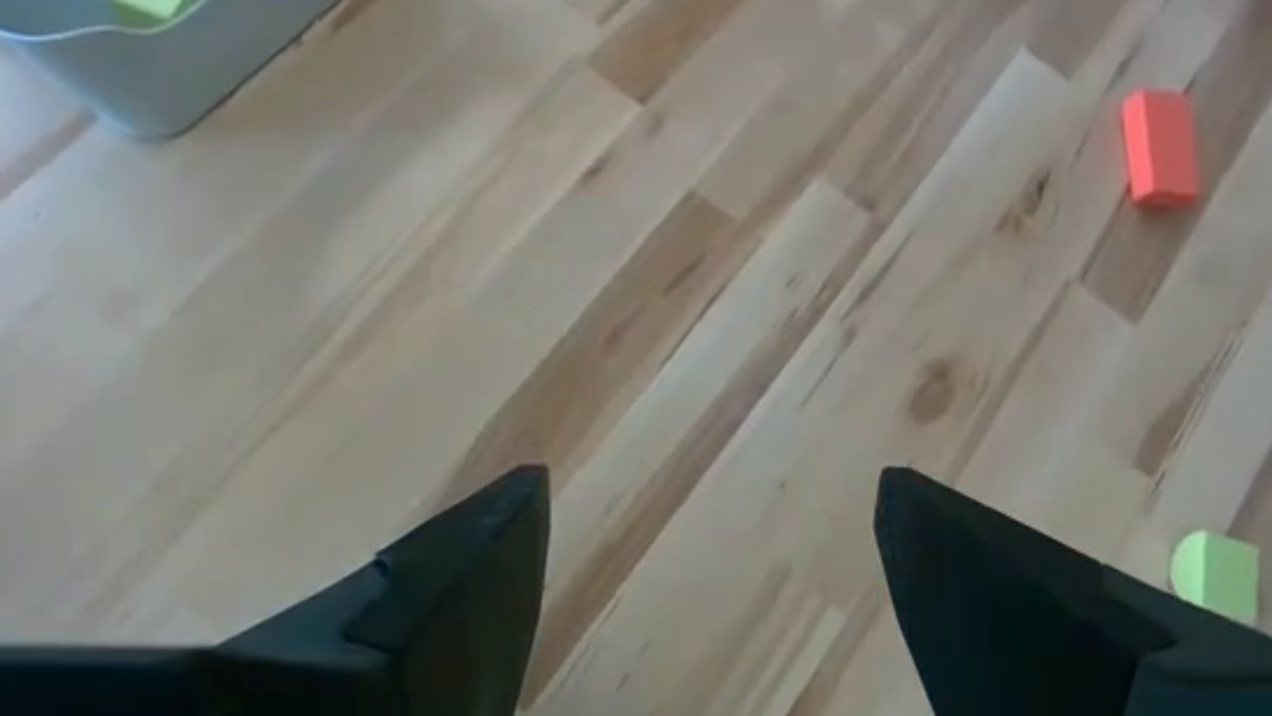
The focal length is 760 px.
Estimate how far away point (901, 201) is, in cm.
37.9
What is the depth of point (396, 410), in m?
0.323
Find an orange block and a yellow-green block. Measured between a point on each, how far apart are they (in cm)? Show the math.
Orange block: at (1156, 110), depth ≈ 40.0 cm
Yellow-green block: at (1215, 563), depth ≈ 33.7 cm
Offset across the image ≈ 22.8 cm
Depth offset = 40.0 − 33.7 = 6.3 cm
Total distance = √(offset across the image² + depth offset²) = √(22.8² + 6.3²) = 23.7 cm
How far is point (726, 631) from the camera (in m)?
0.321
